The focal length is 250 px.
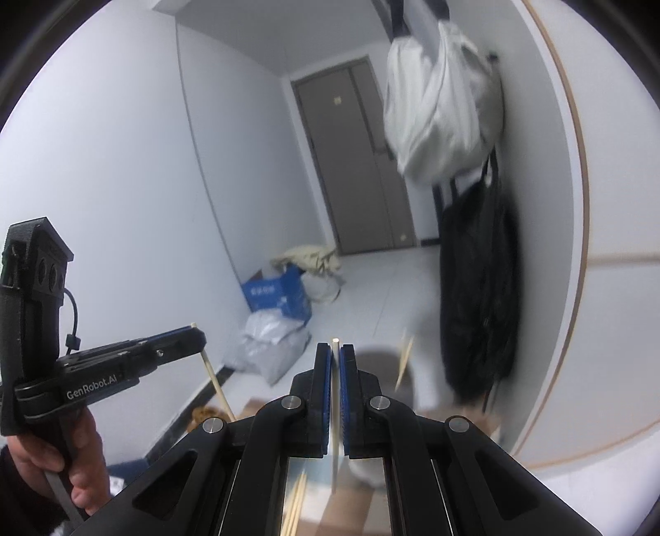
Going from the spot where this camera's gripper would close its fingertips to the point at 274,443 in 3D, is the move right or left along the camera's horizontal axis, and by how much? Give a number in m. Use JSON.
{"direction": "left", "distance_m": 0.017}

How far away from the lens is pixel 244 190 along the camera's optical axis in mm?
1395

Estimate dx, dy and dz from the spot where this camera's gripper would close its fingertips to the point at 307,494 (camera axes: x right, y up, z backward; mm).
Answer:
(-42, -269, -143)

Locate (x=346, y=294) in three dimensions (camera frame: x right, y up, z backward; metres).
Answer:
(0.073, -0.072, -1.675)

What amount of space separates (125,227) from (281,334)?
2.818ft

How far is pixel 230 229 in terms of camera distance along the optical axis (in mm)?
1274

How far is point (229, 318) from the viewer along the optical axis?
1.211 m

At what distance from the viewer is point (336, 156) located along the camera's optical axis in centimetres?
205.9

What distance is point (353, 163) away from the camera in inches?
80.67

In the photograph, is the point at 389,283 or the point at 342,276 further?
the point at 342,276

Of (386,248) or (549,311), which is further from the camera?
(386,248)

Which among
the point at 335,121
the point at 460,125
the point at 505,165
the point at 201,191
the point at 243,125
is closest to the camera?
the point at 460,125

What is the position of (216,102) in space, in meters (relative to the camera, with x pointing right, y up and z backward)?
(-0.731, 1.106, -1.134)

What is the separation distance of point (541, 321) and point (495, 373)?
0.555 ft

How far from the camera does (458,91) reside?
0.230m

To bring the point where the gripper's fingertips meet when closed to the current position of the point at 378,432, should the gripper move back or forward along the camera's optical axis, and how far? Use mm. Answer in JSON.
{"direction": "back", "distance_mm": 62}

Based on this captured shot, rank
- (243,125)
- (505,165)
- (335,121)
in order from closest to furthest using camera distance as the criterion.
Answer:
(505,165) → (243,125) → (335,121)

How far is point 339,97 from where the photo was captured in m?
1.798

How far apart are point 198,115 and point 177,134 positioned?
0.224 metres

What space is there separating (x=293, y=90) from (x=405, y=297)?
206.9 centimetres

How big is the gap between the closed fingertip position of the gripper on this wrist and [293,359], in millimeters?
1084

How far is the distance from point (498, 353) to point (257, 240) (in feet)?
4.575

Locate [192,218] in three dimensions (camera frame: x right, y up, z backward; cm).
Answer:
(-67.9, 30.6, -104.0)

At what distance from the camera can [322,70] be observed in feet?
5.573

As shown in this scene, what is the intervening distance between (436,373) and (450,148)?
84.2cm

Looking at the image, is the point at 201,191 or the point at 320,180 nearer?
the point at 201,191

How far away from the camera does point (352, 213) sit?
2250 mm
